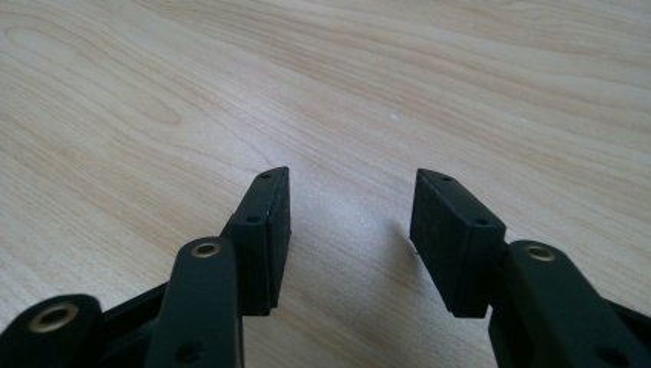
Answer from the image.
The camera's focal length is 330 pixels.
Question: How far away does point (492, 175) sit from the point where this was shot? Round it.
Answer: 13cm.

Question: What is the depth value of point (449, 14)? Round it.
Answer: 17cm.

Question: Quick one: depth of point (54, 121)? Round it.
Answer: 13cm.

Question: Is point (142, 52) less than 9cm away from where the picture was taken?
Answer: No.

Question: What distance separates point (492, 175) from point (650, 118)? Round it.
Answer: 8cm.

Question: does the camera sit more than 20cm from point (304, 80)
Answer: No.

